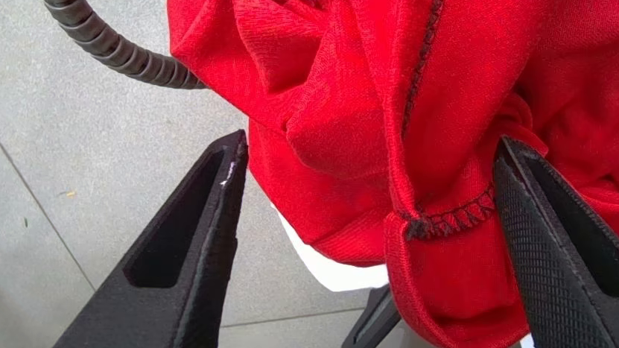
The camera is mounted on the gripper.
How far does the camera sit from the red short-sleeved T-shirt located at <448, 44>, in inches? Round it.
4 in
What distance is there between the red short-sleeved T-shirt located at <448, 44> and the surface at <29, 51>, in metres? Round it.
0.67 m
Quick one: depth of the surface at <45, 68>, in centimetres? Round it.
65 cm
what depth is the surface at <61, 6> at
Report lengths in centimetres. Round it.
16 cm
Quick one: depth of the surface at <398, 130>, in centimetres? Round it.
12 cm
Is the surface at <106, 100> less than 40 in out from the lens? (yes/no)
yes
